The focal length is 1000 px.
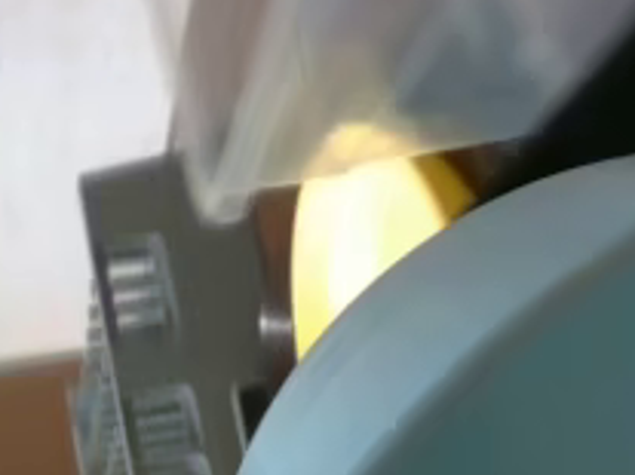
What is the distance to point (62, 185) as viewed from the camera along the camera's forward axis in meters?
0.874

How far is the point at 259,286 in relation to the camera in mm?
591

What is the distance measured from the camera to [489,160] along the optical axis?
305mm

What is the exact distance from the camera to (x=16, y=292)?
1046 mm

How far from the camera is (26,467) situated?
3.833 feet

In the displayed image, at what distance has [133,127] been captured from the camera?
0.824m

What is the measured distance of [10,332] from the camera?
1.146 meters

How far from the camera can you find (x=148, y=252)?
589 millimetres

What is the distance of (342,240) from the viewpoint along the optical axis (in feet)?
1.417
